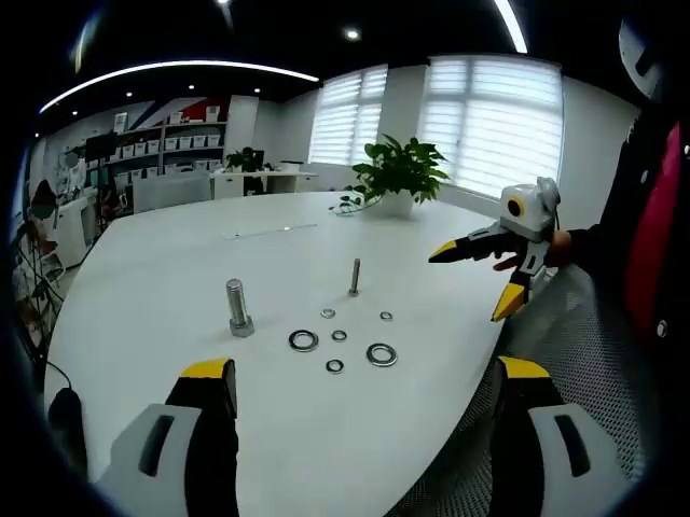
(1) How far does the small upright bolt at (356, 270) lie from the point of view of this shot?
Solution: Approx. 345 millimetres.
(2) Give me the range from the camera to the spot at pixel (412, 124).
Solution: Approx. 2561 millimetres.
(3) Please determine how far apart the spot at pixel (451, 233) and the large upright bolt at (238, 310) are.
Solution: Approx. 831 millimetres.
